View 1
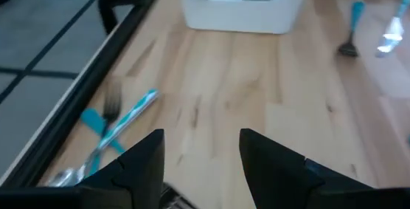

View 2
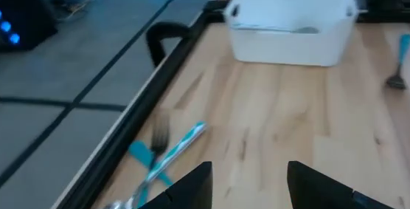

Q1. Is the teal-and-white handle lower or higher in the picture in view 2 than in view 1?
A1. Lower.

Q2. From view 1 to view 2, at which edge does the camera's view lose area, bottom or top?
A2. Bottom.

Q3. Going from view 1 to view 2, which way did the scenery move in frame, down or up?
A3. Down.

